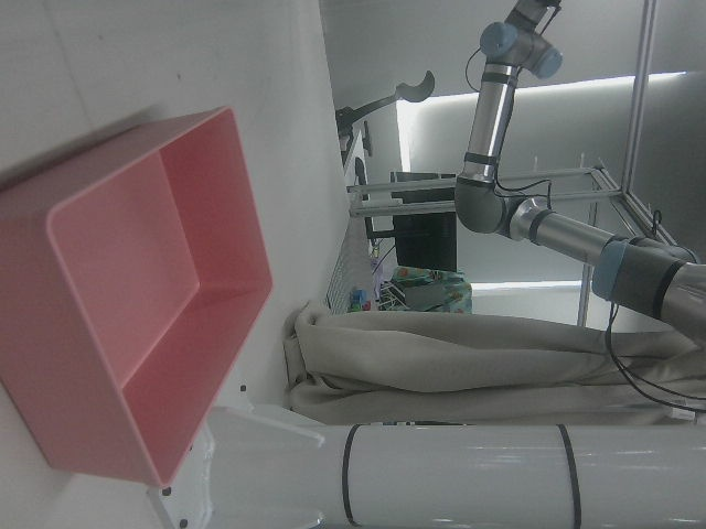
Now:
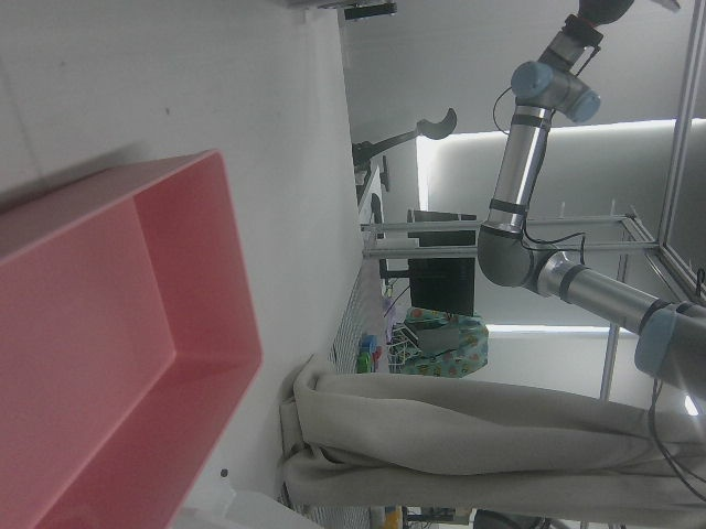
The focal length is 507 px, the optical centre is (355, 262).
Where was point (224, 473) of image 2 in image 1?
[243, 388]
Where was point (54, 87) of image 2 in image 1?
[96, 57]
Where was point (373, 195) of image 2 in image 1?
[357, 159]
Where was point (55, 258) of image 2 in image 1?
[108, 197]
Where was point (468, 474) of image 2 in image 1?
[450, 391]
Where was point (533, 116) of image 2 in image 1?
[501, 73]
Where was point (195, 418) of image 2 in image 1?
[224, 328]
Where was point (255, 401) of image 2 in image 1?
[263, 335]
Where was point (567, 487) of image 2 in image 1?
[536, 397]
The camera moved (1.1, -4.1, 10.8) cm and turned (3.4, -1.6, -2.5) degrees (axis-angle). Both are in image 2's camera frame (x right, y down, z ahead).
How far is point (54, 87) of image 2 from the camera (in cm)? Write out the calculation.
In image 1: (96, 57)
Lens distortion: small
Without the rotation = (96, 57) rotated by (-3.4, 1.6, 2.5) degrees = (127, 83)
Parallax in x = 127 - 54 = 73 px
Pixels from centre = 127 - 355 = -228 px
Depth = (focal length · move right - pixels from centre · move ahead) / parallax = (507 · 1.1 - (-228) · 10.8) / 73 = (557.7 - (-2462.4)) / 73 = 3020.1 / 73 = 41.4 cm
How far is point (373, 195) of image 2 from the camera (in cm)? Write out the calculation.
In image 1: (357, 159)
Lens distortion: small
Without the rotation = (357, 159) rotated by (-3.4, 1.6, 2.5) degrees = (375, 190)
Parallax in y = 190 - 195 = -5 px, too small to triangulate
Estimated depth ≈ 243.7 cm
